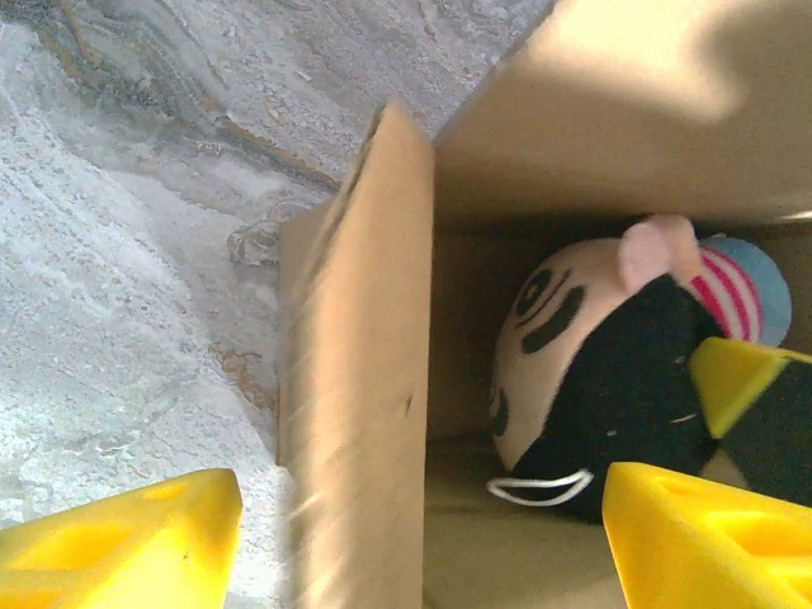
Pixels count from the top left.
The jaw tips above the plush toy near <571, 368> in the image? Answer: No.
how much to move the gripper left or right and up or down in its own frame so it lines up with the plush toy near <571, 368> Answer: It's 5.4 cm to the right and 2.3 cm down.
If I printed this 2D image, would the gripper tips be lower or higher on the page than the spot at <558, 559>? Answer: In the 2D image, the gripper tips appear higher than the spot at <558, 559>.
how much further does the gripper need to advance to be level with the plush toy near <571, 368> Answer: Close to 8.0 cm.
